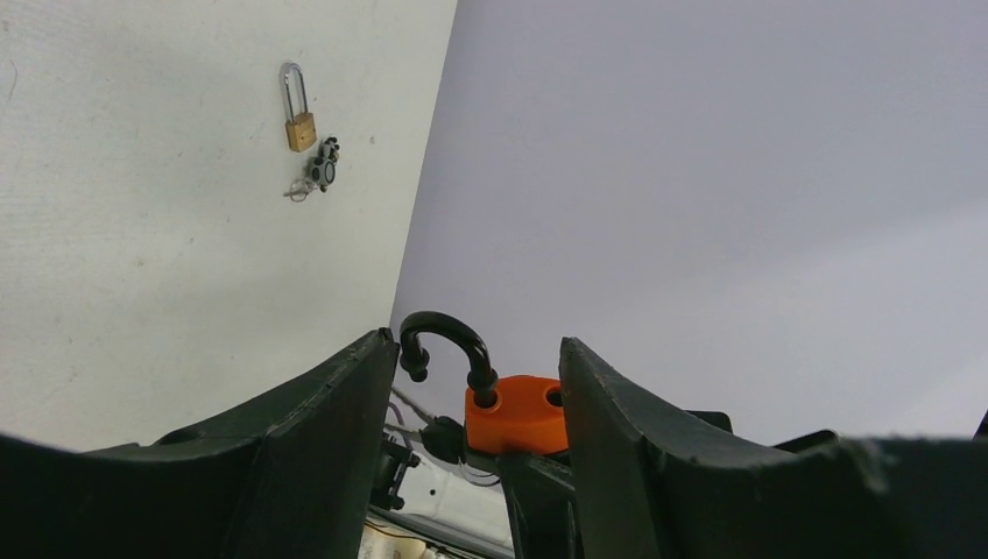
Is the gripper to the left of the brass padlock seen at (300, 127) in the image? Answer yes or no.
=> No.
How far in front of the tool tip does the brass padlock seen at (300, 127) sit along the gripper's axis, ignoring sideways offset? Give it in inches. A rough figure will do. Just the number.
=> 12
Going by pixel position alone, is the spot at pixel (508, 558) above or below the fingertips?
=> Below.
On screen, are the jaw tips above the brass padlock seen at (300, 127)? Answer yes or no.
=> No.
